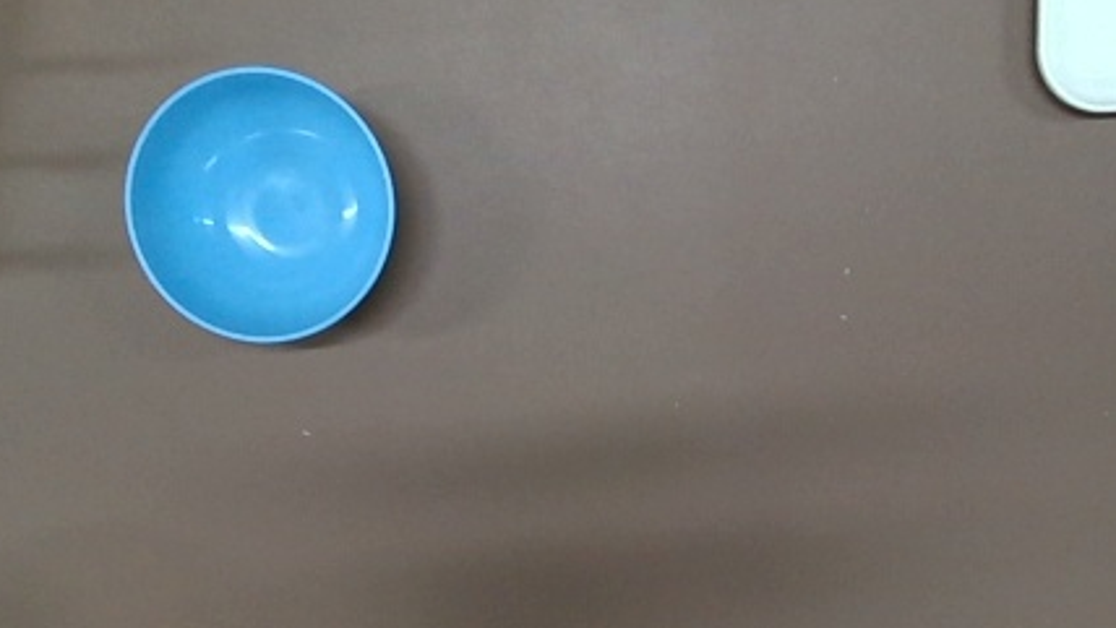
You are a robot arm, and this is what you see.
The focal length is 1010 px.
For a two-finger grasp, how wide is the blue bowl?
0.132 m
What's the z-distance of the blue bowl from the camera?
0.534 m
